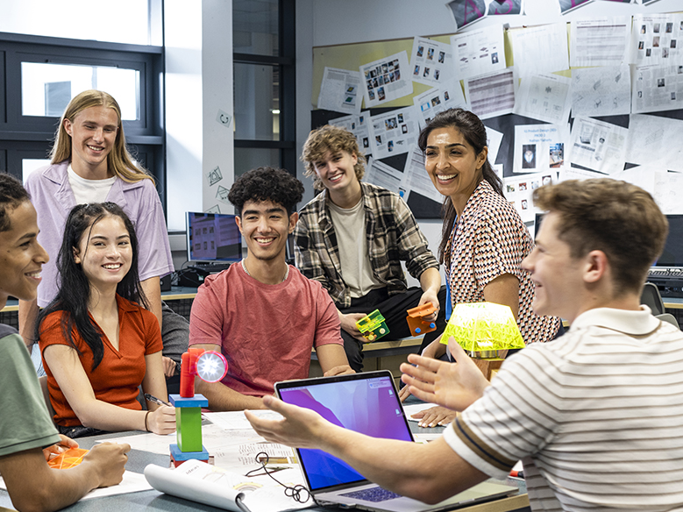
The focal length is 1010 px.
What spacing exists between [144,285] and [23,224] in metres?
1.67

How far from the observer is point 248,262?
2.89m

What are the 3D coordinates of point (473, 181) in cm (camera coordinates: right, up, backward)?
(37, 21, -290)

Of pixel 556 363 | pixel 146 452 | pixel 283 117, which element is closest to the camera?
pixel 556 363

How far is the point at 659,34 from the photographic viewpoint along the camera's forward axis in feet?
19.7

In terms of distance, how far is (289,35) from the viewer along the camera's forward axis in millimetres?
7514

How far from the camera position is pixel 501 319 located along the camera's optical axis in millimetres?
2199

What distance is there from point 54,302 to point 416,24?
4.90m

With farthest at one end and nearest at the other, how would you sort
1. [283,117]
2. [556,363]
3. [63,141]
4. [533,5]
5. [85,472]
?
1. [283,117]
2. [533,5]
3. [63,141]
4. [85,472]
5. [556,363]

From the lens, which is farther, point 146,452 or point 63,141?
point 63,141

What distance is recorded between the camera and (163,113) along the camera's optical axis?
6.96 m

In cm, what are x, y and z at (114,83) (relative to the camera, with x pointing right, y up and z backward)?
(-153, 116, -685)

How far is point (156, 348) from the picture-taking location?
9.03 feet

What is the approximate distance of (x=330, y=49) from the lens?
7.39 meters

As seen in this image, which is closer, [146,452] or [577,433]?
[577,433]

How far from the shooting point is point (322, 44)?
7.44m

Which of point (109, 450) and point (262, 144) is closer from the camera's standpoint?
point (109, 450)

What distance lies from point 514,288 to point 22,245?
1.34 m

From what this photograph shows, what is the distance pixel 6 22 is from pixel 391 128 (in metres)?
2.62

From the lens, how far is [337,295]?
393 cm

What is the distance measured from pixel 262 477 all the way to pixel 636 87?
15.9ft

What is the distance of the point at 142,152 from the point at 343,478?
547cm

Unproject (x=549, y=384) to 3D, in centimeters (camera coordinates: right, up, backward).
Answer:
(28, -17, -134)
